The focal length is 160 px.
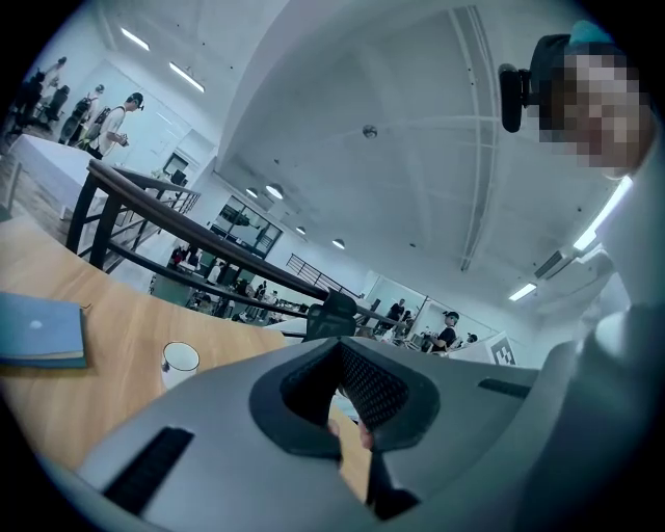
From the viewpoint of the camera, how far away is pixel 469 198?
2.40m

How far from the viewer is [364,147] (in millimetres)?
2642

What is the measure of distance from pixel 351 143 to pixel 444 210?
244.7 cm

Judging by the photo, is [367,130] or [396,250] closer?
[367,130]

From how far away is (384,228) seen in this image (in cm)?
490.4

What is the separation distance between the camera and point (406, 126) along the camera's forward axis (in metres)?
1.89

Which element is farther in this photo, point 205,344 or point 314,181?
point 314,181

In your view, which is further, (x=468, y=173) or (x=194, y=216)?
(x=194, y=216)

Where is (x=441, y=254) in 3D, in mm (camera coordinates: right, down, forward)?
(3397, -274, 4514)

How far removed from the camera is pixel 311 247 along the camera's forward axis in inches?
271.77

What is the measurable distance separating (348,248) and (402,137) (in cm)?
453.4

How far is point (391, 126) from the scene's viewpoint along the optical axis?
2.01 m

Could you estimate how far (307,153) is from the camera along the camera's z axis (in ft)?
11.23

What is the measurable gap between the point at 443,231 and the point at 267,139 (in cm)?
520.6

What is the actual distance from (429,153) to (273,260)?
22.463 feet

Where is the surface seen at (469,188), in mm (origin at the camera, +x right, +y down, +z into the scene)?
(2461, -1363, 2226)

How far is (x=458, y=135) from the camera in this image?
5.139ft
